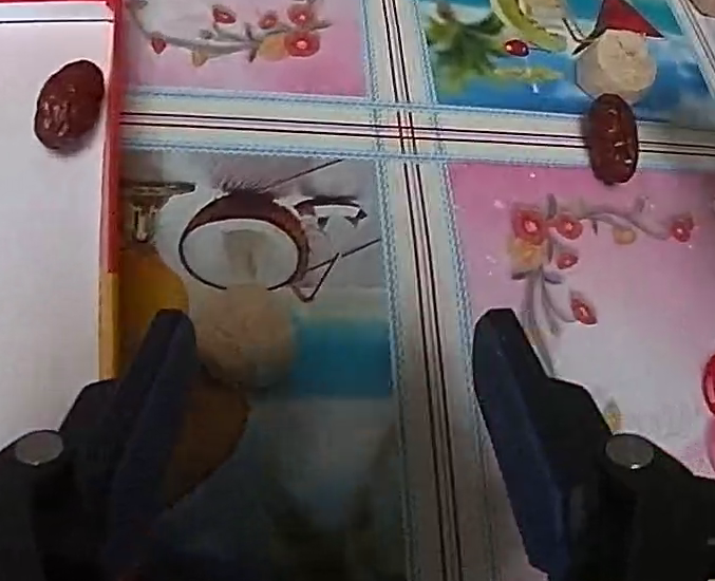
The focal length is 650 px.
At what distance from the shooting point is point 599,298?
0.180 metres

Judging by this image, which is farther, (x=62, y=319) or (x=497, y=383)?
(x=62, y=319)

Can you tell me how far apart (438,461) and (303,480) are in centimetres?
3.2

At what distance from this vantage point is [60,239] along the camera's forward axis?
154 millimetres

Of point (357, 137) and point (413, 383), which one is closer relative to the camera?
point (413, 383)

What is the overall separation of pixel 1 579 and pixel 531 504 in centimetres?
6.7

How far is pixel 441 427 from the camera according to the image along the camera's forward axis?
157 mm

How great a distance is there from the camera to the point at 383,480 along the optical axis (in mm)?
149

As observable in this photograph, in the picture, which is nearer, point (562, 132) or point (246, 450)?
point (246, 450)

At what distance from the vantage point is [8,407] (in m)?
0.133

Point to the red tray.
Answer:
(100, 206)

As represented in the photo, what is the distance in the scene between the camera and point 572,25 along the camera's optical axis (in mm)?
230

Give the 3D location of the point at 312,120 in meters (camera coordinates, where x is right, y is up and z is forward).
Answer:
(-0.014, 0.051, 0.190)

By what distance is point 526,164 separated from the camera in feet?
0.643

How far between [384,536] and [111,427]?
8.0cm

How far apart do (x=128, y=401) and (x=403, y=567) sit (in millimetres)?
82

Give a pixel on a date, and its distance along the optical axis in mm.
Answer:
(68, 105), 157 mm

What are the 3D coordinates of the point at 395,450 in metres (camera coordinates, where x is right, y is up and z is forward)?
(0.009, -0.039, 0.153)

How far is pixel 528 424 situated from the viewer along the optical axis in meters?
0.091
